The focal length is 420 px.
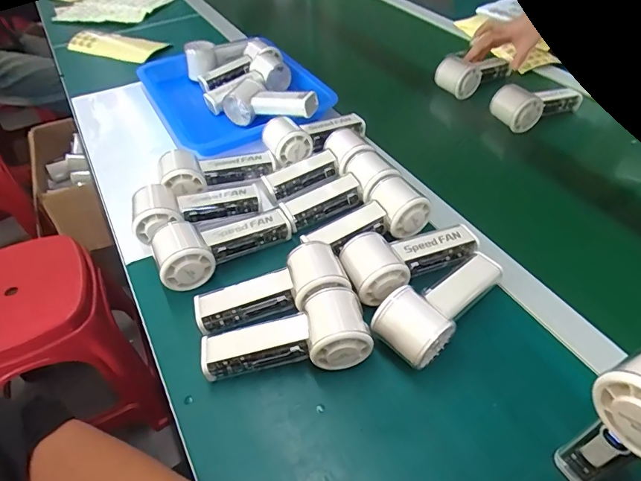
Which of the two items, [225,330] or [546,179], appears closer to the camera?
[225,330]

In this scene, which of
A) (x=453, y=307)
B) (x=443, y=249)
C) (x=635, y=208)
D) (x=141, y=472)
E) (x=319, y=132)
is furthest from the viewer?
(x=635, y=208)

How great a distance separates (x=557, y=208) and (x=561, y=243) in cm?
6.2

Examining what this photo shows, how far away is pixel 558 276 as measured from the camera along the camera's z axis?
0.72 metres

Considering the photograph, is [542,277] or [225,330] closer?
[225,330]

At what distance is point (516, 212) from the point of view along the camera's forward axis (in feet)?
2.28

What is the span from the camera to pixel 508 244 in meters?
0.71

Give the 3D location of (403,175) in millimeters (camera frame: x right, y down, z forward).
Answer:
(91, -71, 457)

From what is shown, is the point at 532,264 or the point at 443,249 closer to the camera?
the point at 443,249

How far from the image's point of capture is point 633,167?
649 millimetres

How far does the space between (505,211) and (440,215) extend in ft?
0.88

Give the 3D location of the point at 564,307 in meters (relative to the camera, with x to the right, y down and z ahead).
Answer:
(0.259, 0.072, 0.446)

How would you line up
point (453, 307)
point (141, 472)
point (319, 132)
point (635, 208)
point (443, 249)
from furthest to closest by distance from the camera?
point (635, 208), point (319, 132), point (443, 249), point (453, 307), point (141, 472)

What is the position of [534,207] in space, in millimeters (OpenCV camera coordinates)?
(353, -54, 690)

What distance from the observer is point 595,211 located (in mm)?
682

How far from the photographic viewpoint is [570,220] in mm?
693

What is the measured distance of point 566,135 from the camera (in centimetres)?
65.1

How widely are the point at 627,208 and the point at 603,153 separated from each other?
3.92 inches

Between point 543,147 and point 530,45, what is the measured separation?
0.674ft

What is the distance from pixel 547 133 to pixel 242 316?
542 mm

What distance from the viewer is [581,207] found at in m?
0.68

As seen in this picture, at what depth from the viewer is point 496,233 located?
70.5 cm

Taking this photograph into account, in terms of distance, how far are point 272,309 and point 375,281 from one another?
10.9 cm
